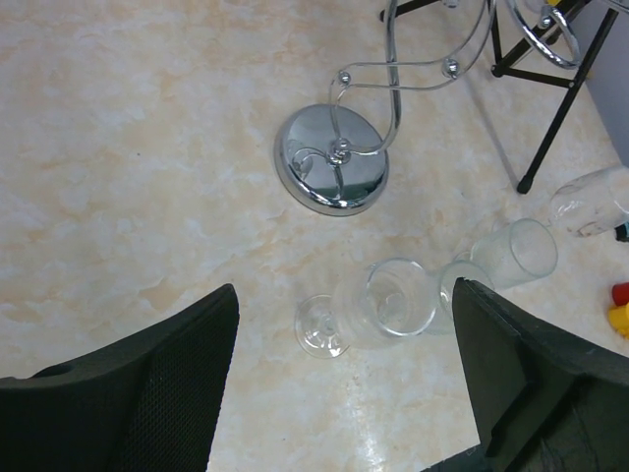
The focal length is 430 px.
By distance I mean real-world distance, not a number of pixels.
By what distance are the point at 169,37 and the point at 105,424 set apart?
1.803 ft

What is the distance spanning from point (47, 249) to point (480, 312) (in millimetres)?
419

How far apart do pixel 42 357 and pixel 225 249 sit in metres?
0.185

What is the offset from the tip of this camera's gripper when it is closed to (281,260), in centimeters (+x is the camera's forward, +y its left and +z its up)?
(32.8, 4.8, -0.7)

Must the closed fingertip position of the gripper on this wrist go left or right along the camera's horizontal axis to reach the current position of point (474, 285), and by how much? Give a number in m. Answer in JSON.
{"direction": "right", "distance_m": 0.040}

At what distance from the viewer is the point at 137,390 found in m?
0.077

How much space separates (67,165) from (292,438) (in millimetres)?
352

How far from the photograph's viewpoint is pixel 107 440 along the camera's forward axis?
68 millimetres

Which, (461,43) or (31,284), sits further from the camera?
(461,43)

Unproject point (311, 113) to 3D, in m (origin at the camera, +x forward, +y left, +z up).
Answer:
(0.524, 0.003, 0.150)

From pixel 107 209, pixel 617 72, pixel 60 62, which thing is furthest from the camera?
pixel 617 72

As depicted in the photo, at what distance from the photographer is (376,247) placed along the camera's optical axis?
0.516 meters

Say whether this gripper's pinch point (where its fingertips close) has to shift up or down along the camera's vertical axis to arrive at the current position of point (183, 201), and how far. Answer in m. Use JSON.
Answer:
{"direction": "up", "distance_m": 0.057}

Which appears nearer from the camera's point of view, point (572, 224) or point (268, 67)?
point (572, 224)

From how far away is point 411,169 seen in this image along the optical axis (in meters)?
0.570

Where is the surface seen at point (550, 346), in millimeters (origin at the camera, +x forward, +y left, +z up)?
(85, -50, -23)

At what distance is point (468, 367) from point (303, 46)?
1.797 feet

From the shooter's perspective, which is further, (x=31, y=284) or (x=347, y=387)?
(x=347, y=387)

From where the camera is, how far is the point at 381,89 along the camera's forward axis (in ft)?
1.965

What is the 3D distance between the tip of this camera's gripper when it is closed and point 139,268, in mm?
338

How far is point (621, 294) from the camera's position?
597mm

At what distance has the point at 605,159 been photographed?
70.8 centimetres

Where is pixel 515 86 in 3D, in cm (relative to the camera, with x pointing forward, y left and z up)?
(69.4, -34.3, 25.6)

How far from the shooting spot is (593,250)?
62.6 centimetres

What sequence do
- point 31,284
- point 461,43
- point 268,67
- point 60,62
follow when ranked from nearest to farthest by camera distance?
point 31,284, point 60,62, point 268,67, point 461,43

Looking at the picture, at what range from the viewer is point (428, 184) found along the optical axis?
571 millimetres

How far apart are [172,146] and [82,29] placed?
169mm
